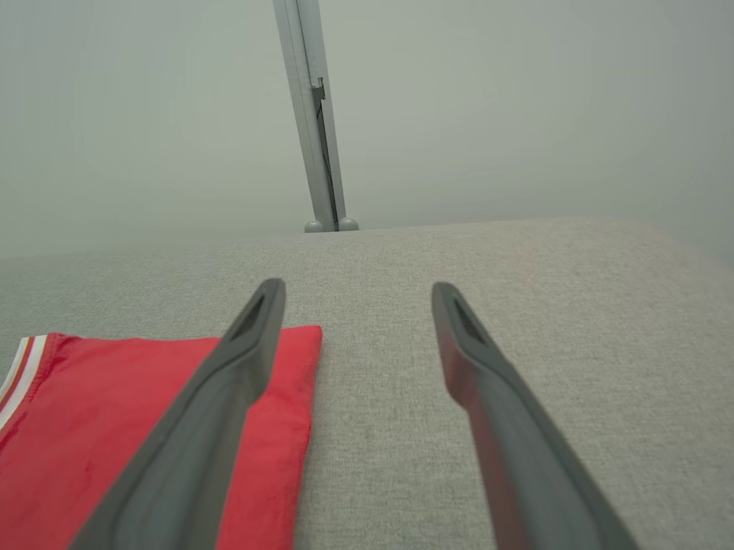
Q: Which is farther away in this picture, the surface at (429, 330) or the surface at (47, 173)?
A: surface at (47, 173)
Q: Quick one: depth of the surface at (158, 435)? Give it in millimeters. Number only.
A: 62
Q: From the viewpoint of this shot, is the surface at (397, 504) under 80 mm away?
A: No
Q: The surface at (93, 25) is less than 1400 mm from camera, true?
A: Yes
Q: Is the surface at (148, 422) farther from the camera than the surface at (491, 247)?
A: No
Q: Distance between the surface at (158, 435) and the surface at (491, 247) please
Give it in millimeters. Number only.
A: 361
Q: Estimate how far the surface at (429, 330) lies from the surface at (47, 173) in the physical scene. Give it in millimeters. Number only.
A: 850
